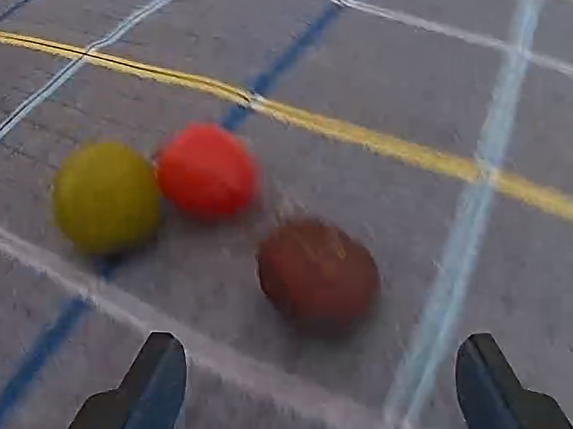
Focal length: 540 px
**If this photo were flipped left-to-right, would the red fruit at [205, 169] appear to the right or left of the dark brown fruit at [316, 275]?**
right

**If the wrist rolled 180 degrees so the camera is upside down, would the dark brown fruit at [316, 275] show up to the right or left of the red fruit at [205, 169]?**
left

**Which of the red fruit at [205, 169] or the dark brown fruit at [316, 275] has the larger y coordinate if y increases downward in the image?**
the dark brown fruit

